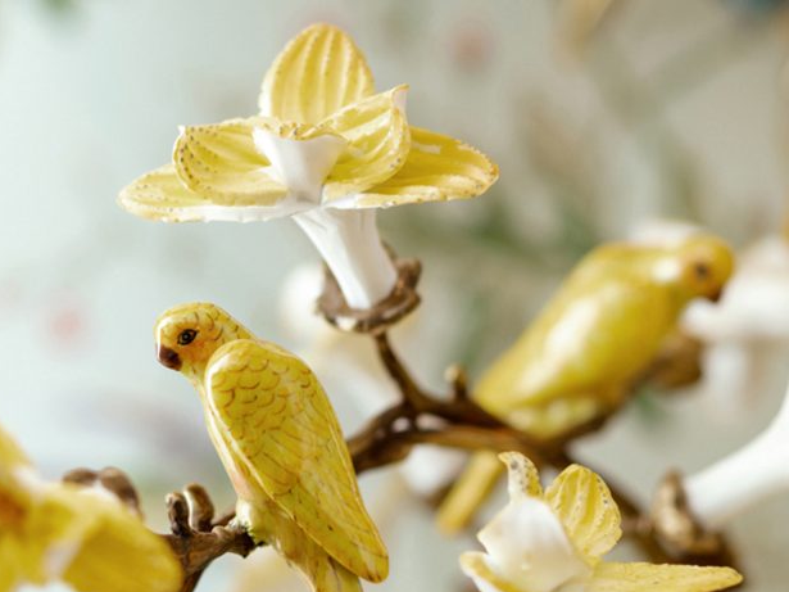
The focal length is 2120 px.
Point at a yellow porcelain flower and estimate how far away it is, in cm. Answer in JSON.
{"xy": [314, 161], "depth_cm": 39.4}
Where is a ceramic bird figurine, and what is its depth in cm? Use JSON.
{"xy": [290, 477], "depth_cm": 38.3}
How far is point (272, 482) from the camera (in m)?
0.381
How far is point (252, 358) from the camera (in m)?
0.381
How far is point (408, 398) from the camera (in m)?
0.475
